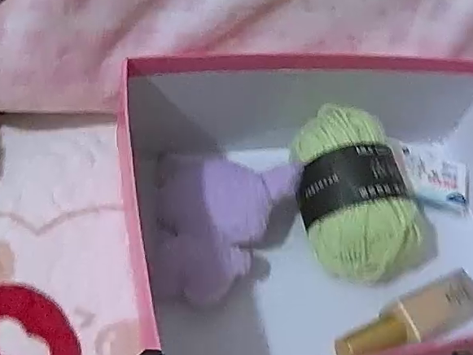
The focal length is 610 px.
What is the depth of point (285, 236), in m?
0.43
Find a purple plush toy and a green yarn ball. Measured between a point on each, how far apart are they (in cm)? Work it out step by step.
Purple plush toy: at (207, 227), depth ≈ 38.2 cm
Green yarn ball: at (361, 199), depth ≈ 38.3 cm
Offset in the image plane ≈ 9.9 cm
Depth offset = 38.3 - 38.2 = 0.1 cm
Total distance = √(offset in the image plane² + depth offset²) = √(9.9² + 0.1²) = 9.9 cm
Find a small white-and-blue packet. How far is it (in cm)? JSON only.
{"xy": [439, 178], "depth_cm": 47.1}
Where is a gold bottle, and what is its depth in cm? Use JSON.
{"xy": [414, 325], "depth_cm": 39.0}
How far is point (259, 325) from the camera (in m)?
0.40
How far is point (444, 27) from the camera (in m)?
0.43
